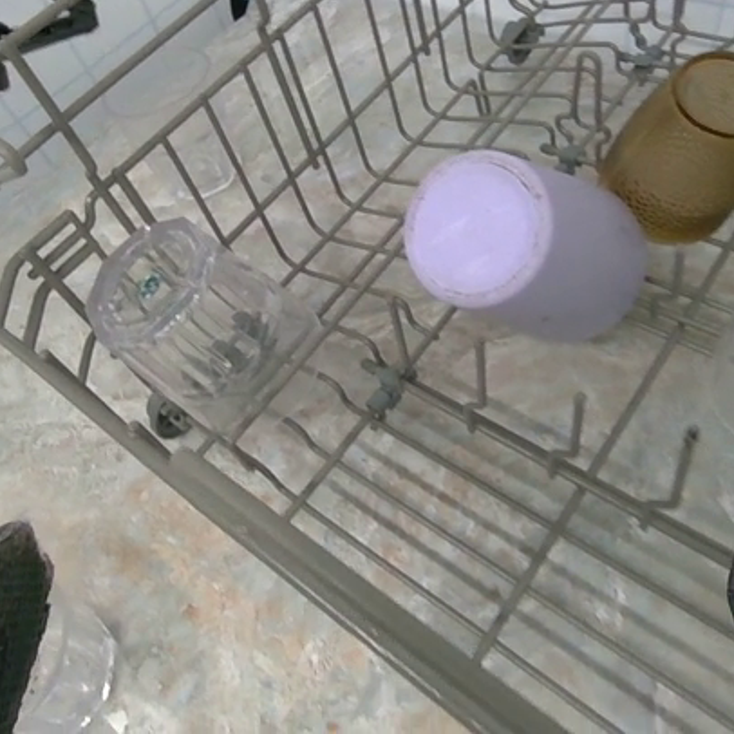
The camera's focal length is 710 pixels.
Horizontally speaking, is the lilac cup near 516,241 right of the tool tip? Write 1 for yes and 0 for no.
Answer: 1
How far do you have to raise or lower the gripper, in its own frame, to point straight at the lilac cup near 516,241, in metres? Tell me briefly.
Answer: The gripper should go 0.021 m down.
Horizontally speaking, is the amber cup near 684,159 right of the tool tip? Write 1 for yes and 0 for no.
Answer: 1
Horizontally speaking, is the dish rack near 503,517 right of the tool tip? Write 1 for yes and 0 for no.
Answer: 1
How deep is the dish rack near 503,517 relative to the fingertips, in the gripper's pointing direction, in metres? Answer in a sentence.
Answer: For the fingertips to be even with the dish rack near 503,517, the arm must advance 0.198 m.
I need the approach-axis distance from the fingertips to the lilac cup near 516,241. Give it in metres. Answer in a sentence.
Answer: Counting only the direction the gripper points, the lilac cup near 516,241 is ahead of the jaw tips by 0.174 m.
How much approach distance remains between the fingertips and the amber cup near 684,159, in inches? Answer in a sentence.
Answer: The forward distance from the fingertips along the approach axis to the amber cup near 684,159 is 10.0 in.
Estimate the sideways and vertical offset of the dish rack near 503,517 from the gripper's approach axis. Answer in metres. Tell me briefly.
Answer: You'd move 0.060 m right and 0.177 m down.
